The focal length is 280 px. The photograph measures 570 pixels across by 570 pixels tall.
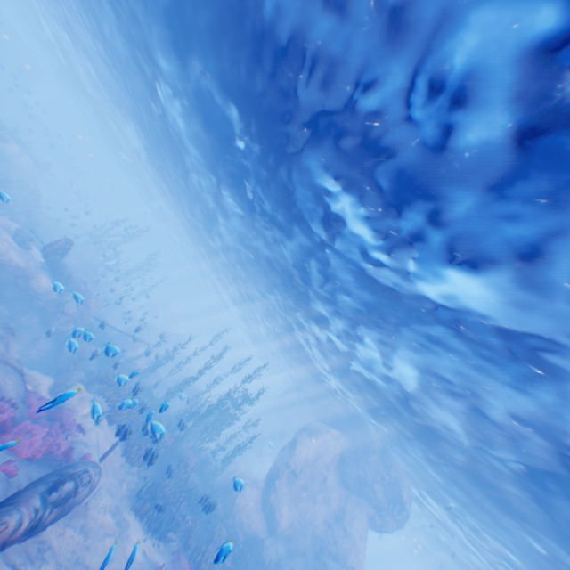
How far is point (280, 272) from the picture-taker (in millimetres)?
18875

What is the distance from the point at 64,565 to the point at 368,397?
670 inches

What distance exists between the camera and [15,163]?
2691 cm

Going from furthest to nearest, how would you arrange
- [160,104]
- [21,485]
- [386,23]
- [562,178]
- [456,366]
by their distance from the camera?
[160,104] → [456,366] → [21,485] → [386,23] → [562,178]

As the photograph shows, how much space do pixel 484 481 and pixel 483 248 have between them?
13380 millimetres

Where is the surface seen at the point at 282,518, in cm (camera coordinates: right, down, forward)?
(-15, 1588, 1936)

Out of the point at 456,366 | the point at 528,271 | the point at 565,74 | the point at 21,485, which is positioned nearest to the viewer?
the point at 565,74

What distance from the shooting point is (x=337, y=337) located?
17828mm

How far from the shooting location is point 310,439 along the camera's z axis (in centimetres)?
2289

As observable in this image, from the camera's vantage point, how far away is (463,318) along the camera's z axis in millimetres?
8695

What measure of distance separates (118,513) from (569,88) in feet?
57.4

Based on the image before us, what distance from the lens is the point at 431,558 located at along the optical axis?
38.3 meters

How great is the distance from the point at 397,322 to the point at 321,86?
8.74 meters

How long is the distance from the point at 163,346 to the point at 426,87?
3764 centimetres

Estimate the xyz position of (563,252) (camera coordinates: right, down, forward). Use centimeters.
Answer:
(550, -64, 564)

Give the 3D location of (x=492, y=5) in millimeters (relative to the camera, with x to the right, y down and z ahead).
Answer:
(3230, -4355, 4445)

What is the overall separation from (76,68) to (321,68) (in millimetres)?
39606

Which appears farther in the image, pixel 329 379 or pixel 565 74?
pixel 329 379

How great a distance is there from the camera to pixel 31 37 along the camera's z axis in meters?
45.6

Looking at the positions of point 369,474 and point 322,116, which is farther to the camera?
point 369,474

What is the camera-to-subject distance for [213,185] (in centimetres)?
1934

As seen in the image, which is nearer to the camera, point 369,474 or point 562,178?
point 562,178

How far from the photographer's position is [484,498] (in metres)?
14.9
